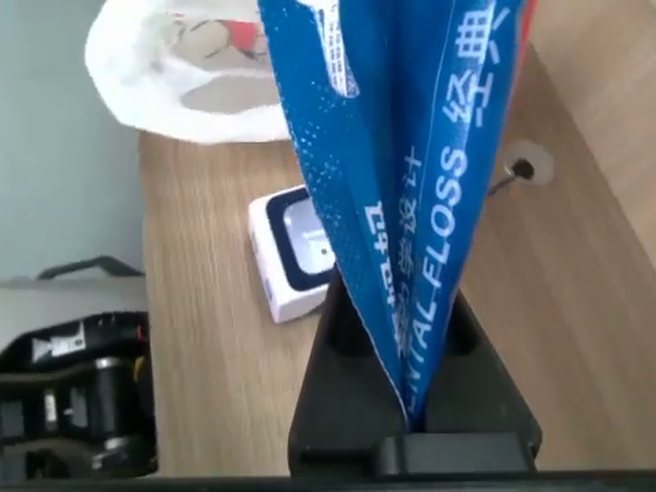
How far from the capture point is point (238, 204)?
1.309 ft

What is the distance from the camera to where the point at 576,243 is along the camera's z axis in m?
0.41

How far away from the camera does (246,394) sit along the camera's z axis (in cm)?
33.2

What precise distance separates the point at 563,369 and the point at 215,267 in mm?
302

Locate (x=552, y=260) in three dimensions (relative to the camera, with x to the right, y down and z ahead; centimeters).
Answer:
(20.9, 1.3, 40.7)

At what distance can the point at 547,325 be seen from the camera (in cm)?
37.9

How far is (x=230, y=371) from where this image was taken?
1.108 ft

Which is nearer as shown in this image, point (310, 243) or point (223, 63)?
point (310, 243)

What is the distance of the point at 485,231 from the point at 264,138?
0.22 meters

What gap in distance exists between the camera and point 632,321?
386 millimetres

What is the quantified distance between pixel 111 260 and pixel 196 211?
0.87 m

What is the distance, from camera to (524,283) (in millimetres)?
394

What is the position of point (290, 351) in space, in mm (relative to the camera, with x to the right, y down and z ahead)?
(-29, 82, 349)

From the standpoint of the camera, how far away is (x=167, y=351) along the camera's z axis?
340 mm

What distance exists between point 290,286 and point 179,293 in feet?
0.32
